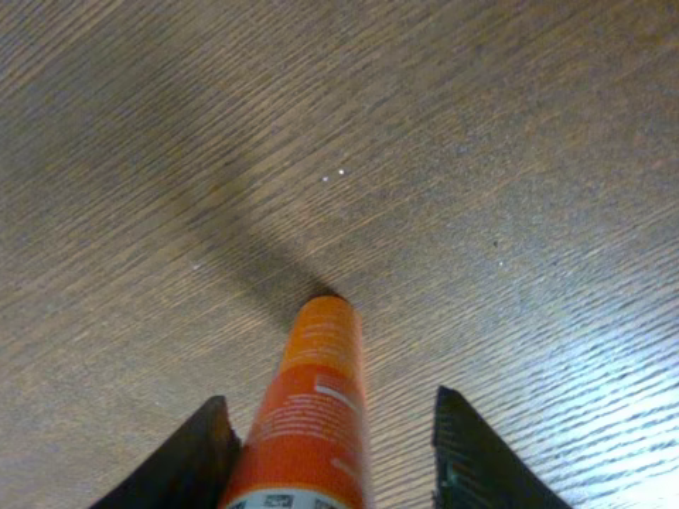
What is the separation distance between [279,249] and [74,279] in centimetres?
9.5

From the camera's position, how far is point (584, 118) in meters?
0.175

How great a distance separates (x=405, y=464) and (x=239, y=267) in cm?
11.1

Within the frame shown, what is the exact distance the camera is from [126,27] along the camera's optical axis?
0.182 metres

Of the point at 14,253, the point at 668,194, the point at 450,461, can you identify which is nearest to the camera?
the point at 450,461

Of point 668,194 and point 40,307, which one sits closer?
point 668,194

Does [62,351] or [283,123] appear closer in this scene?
[283,123]

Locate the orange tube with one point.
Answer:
[310,410]

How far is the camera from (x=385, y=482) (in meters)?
0.202

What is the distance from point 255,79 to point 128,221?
0.081 meters

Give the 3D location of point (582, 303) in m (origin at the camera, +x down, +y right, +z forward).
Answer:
(0.019, 0.095, 0.185)

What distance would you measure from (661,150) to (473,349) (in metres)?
0.101

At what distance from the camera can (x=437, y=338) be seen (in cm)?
19.1

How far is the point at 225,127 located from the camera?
7.27 inches

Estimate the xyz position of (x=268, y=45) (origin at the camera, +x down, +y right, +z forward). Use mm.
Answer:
(-82, -28, 179)

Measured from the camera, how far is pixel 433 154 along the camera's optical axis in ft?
0.592

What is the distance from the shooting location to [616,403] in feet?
0.622

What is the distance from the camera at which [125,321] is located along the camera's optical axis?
0.656 ft
